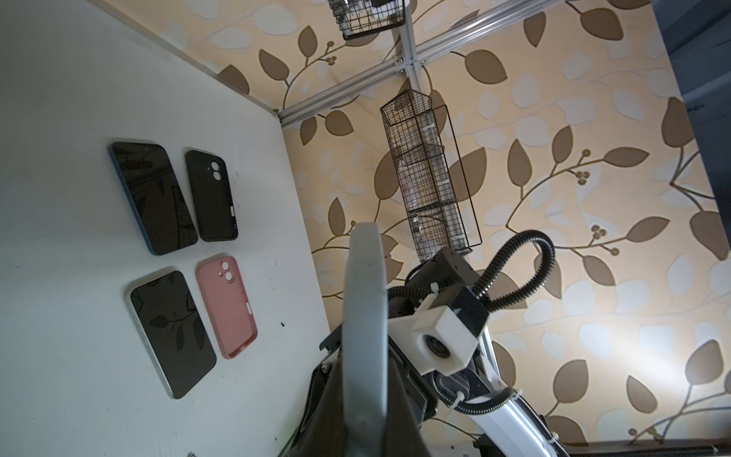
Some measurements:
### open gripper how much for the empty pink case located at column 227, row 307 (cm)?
Just about 7 cm.

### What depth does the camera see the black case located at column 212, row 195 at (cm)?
It's 45 cm away.

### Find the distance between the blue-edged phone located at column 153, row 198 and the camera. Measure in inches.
Close to 14 in.

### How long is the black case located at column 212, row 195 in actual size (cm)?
16 cm.

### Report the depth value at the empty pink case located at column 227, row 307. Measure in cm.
It's about 43 cm away.

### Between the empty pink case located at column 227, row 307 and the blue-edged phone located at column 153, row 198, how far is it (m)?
Approximately 0.19 m.

